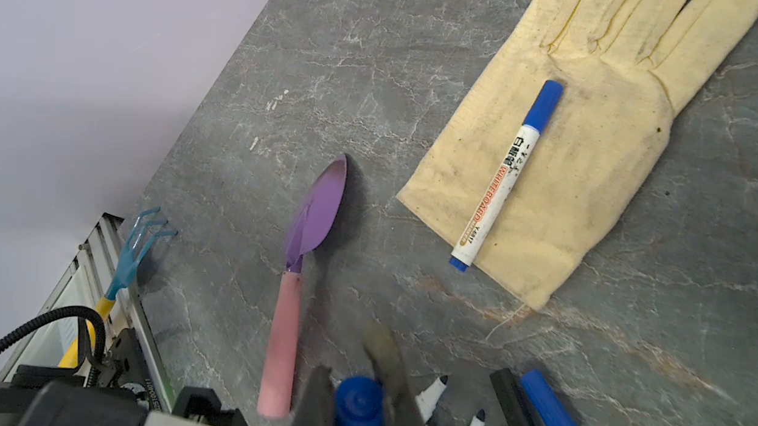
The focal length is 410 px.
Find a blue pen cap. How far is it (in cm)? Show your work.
Position in the image: (539, 112)
Endpoints: (532, 127), (557, 82)
Span in pixels = √((557 − 532)² + (127 − 82)²) = 51 px
Real span ≈ 3.4 cm
Depth = focal length × real span ÷ span in pixels = 410 × 3.4 ÷ 51 = 27.3 cm
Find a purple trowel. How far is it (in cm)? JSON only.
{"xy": [312, 221], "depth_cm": 34.7}
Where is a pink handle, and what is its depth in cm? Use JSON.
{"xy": [284, 327], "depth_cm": 32.5}
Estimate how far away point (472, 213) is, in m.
0.293
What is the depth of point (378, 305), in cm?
31.5
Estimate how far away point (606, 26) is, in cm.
28.3
